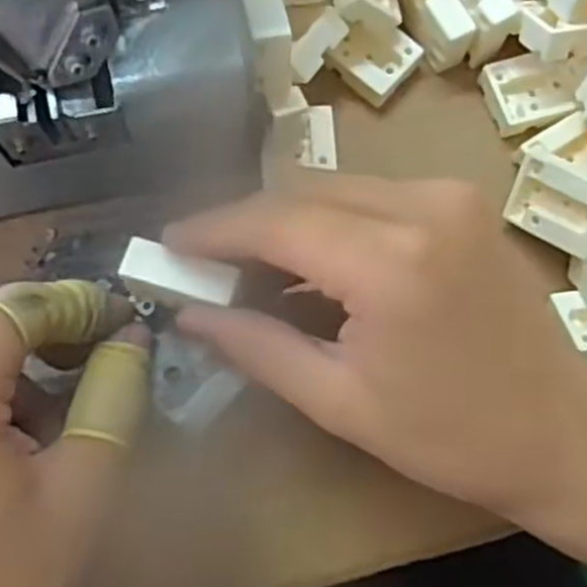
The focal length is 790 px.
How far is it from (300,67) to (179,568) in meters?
0.17

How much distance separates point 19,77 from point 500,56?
0.18 m

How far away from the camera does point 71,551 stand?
213mm

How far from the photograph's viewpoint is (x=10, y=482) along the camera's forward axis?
205 millimetres

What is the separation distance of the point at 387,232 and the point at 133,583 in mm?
135

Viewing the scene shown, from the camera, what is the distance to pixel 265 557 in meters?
0.26

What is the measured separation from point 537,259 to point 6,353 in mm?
189

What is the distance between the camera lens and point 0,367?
0.685ft

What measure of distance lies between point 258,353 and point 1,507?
2.94 inches

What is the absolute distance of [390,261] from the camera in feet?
0.63

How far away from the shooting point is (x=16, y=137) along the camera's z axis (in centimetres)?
23.3

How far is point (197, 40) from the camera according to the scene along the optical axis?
0.744ft

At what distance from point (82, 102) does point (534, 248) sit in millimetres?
172

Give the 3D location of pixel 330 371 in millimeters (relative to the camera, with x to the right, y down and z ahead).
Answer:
(10, 20, 218)

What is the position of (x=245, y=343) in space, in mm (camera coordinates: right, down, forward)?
(-14, 13, 233)

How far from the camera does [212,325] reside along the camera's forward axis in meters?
0.24

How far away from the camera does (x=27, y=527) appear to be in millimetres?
206

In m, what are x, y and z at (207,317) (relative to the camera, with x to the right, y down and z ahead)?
(-0.025, 0.006, 0.239)
